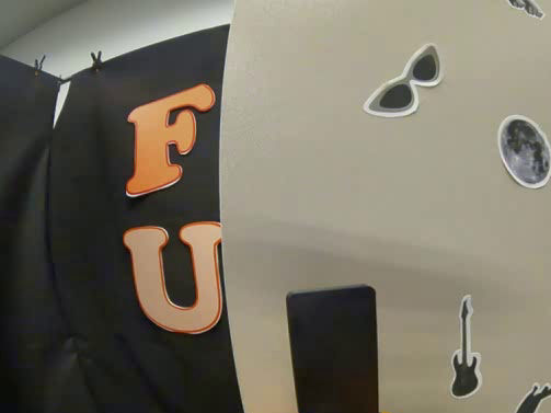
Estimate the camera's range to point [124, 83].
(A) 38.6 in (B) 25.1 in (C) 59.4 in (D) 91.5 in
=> (A) 38.6 in
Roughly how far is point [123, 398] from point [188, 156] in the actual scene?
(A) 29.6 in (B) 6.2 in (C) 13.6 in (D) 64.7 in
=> (A) 29.6 in
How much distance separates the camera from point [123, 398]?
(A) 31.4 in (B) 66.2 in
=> (A) 31.4 in
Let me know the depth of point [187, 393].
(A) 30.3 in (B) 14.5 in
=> (A) 30.3 in
